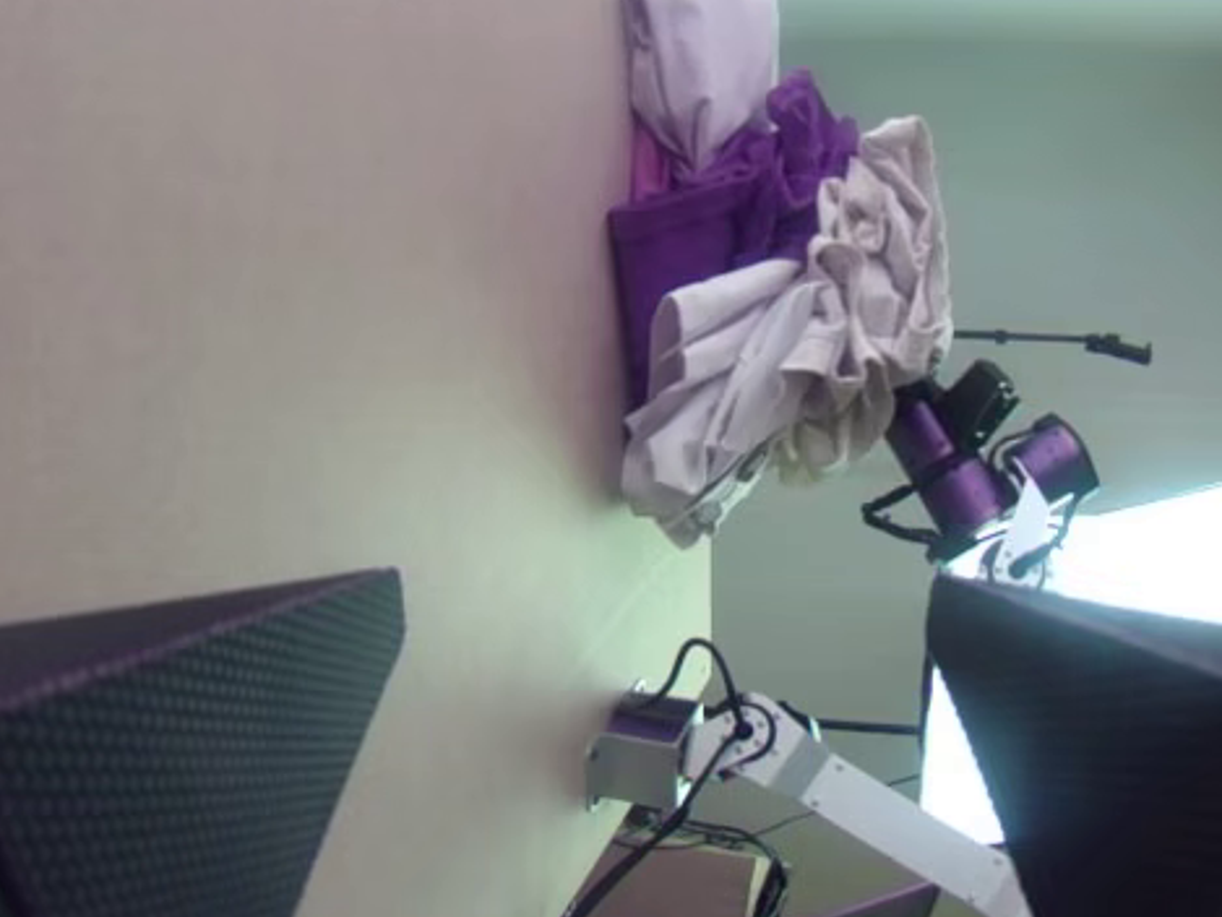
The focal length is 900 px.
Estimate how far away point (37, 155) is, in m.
0.187
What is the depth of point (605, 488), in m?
0.587
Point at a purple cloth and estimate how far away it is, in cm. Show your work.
Position in the image: (738, 212)
Edges: (620, 312), (838, 118)
Size in pixels = sqrt((838 - 620)**2 + (312 - 118)**2) = 292 px
Real size ~ 19.9 cm
Depth = focal length * real size / size in pixels = 900 * 19.9 / 292 = 61.3 cm
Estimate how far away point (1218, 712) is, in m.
0.054
